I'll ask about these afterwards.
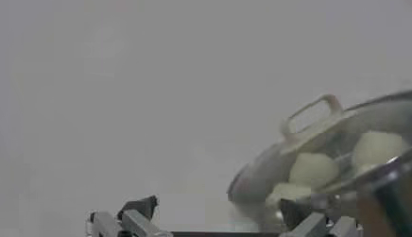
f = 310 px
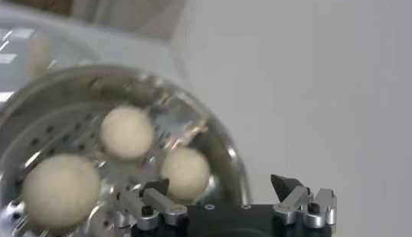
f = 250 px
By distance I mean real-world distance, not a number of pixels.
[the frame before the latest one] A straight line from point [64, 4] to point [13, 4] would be 9.9 centimetres long.
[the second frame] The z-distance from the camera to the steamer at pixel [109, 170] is 33.7 centimetres.
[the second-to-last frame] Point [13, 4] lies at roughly 61.8 centimetres from the camera.
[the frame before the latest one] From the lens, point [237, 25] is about 64.7 centimetres away.
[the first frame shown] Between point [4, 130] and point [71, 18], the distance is 26.2 centimetres.
